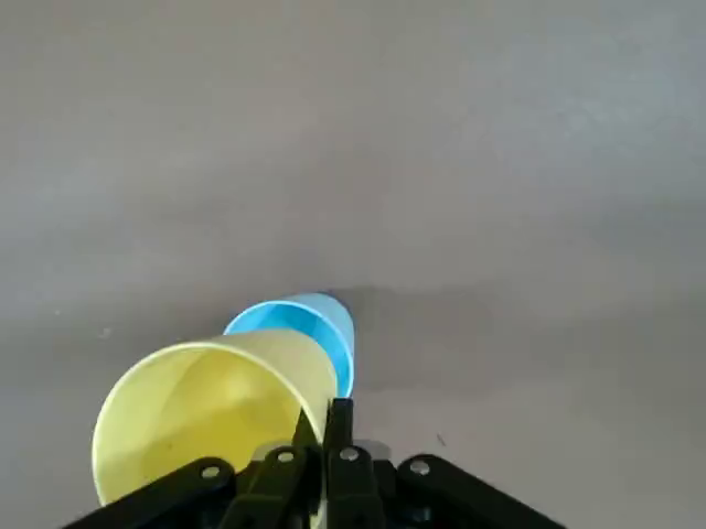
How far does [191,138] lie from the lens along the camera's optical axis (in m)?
0.314

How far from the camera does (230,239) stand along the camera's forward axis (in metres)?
0.319

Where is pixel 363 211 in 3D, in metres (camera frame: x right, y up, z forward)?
(0.006, 0.039, 0.303)

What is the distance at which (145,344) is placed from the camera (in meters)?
0.339

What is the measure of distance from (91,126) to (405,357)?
0.969ft

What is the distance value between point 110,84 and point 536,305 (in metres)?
0.350

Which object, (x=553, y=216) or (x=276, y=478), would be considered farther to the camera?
(x=553, y=216)

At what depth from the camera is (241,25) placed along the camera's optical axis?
0.983 ft

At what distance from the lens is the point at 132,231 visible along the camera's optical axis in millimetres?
329

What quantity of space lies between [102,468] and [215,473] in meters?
0.061

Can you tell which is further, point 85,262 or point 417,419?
point 85,262

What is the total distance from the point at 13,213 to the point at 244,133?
0.672 ft

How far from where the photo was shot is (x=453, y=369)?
1.006 feet

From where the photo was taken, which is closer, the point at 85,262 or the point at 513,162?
the point at 513,162

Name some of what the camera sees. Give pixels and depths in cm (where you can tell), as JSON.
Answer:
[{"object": "yellow cup", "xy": [209, 407], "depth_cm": 18.7}, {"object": "blue cup", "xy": [309, 326]}]

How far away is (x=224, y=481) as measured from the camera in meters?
0.103

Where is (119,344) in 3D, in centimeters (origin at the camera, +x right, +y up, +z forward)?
(-18.9, -6.3, 34.2)

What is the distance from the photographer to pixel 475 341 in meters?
0.302
